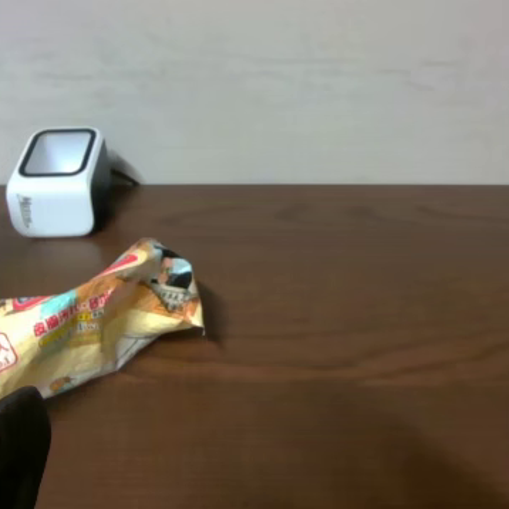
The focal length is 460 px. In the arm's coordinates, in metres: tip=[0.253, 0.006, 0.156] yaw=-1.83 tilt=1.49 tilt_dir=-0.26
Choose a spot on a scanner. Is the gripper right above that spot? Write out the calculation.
Scanner: at (57, 182)
Going straight down, the gripper lands: below the image
Error right in the image ~ -0.217 m
Error up in the image ~ 0.374 m
Image right, in the arm's axes = (cos(yaw), sin(yaw)) = (cos(-1.83), sin(-1.83)) = (-0.256, -0.967)
Image up, in the arm's axes = (-sin(yaw), cos(yaw)) = (0.967, -0.256)
Move = error right * image right + error up * image up = -0.217 * (-0.256, -0.967) + 0.374 * (0.967, -0.256) = (0.417, 0.114) m
Target = tip + move = (0.253, 0.006) + (0.417, 0.114) = (0.670, 0.120) m
Length of the move = sqrt(0.417**2 + 0.114**2) = 0.432 m
Lined up (within 0.02 m)? 0.432 >= 0.02, so no
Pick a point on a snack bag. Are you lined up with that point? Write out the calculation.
Snack bag: at (49, 341)
Going straight down, the gripper lands: below the image
Error right in the image ~ -0.135 m
Error up in the image ~ 0.150 m
Image right, in the arm's axes = (cos(yaw), sin(yaw)) = (cos(-1.83), sin(-1.83)) = (-0.256, -0.967)
Image up, in the arm's axes = (-sin(yaw), cos(yaw)) = (0.967, -0.256)
Move = error right * image right + error up * image up = -0.135 * (-0.256, -0.967) + 0.150 * (0.967, -0.256) = (0.180, 0.092) m
Target = tip + move = (0.253, 0.006) + (0.180, 0.092) = (0.433, 0.098) m
Length of the move = sqrt(0.180**2 + 0.092**2) = 0.202 m
Lined up (within 0.02 m)? 0.202 >= 0.02, so no
